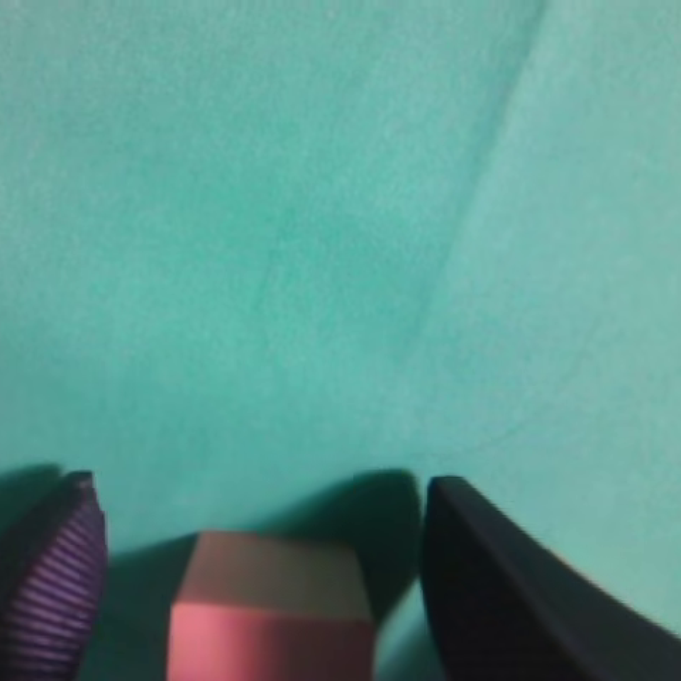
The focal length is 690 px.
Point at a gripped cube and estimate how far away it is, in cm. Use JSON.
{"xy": [270, 609], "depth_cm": 10.6}
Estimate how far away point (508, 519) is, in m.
0.10
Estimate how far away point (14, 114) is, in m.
0.13
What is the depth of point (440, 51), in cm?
12.7
